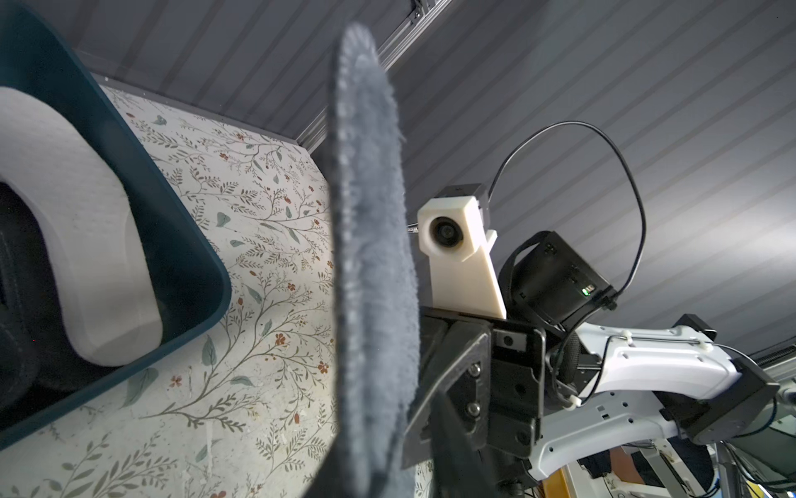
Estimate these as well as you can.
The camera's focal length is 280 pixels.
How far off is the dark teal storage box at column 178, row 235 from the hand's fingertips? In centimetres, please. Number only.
27.9

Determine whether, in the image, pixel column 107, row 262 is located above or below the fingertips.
above

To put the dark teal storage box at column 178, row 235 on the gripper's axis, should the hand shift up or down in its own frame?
down

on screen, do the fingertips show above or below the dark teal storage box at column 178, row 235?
below

